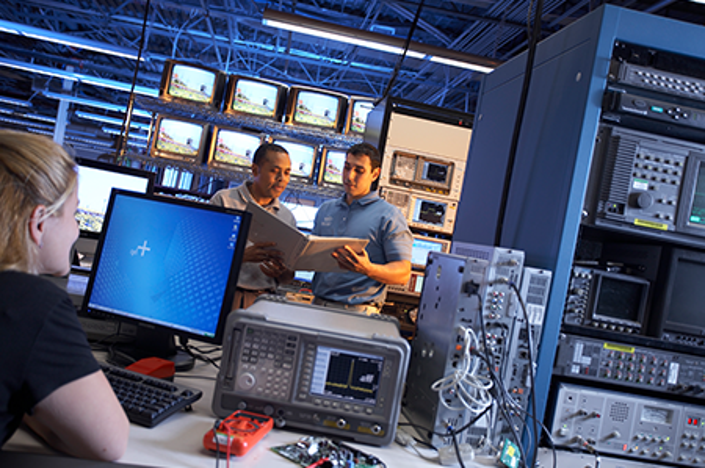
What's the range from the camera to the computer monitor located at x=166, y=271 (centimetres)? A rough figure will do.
About 176 cm from the camera.

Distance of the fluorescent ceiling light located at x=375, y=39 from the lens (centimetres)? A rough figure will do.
493 cm, roughly.

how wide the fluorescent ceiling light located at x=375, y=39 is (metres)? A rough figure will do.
Approximately 0.12 m.

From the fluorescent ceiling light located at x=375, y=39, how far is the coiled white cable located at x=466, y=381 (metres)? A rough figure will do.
Close to 3.84 m.

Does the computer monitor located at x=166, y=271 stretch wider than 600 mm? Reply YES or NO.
NO

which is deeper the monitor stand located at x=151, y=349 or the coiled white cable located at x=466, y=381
The monitor stand, it's more distant.

